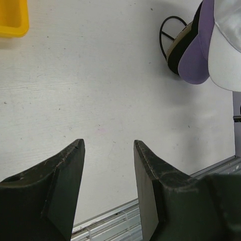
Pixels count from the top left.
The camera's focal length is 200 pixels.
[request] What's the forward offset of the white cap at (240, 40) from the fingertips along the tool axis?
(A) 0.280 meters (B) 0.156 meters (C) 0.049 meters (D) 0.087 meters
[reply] A
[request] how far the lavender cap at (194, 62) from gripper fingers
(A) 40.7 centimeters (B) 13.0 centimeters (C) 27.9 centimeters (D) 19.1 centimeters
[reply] A
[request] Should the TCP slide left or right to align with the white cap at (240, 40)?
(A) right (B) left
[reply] A
